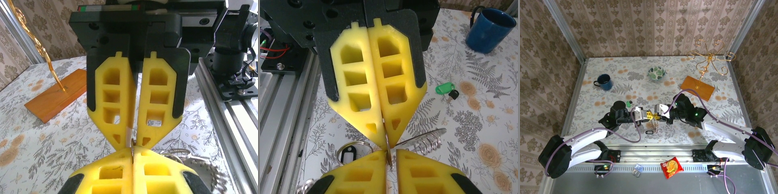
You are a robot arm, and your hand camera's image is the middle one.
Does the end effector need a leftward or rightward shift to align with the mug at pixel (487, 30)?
right

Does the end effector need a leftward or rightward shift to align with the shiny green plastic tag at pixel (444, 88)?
right

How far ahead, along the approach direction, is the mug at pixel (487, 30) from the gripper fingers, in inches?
13.7 in

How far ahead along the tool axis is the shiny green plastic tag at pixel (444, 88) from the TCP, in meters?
0.246 m

